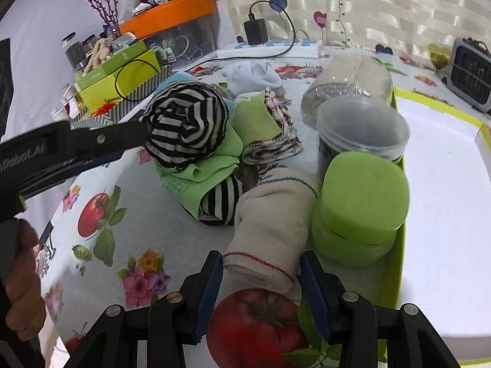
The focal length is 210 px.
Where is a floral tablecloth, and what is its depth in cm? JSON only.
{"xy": [123, 248], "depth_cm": 17.3}
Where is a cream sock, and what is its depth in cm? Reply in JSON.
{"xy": [271, 234], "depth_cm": 11.4}
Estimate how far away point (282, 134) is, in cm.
17.6
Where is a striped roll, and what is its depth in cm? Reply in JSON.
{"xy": [185, 130], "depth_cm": 14.9}
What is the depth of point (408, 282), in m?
0.114
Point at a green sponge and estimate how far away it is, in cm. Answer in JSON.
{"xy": [361, 206], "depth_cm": 9.2}
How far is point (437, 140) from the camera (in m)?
0.178
